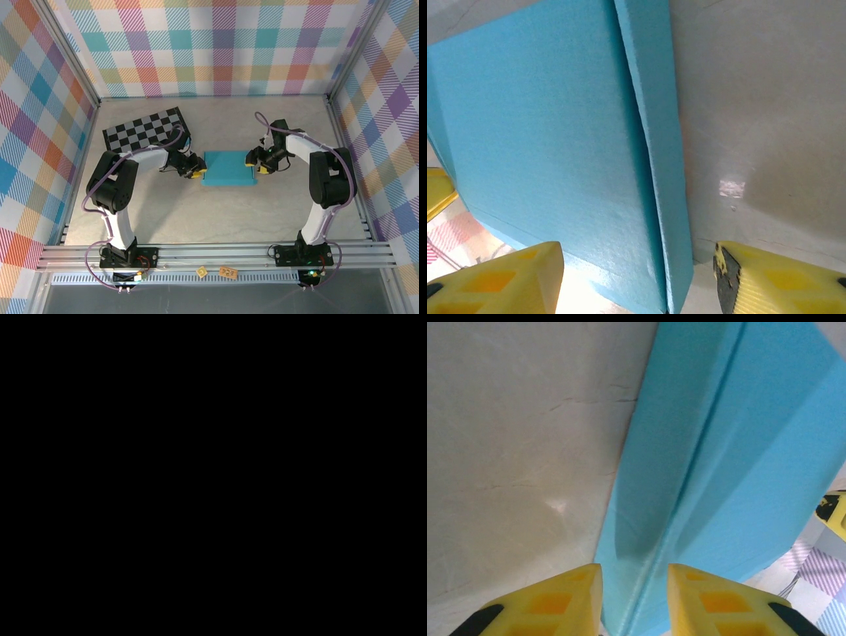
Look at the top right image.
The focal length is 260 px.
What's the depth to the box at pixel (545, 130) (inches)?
4.9 inches
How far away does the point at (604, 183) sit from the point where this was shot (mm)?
115 millimeters
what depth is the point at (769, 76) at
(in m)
0.079 meters
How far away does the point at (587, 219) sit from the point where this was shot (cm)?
13.5 centimeters
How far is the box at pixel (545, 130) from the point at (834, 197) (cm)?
12.0 centimeters
